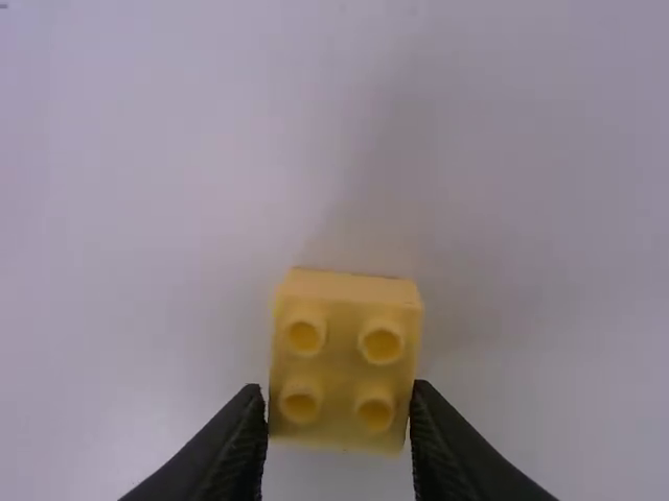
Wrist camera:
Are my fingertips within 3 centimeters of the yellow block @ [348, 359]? Yes.
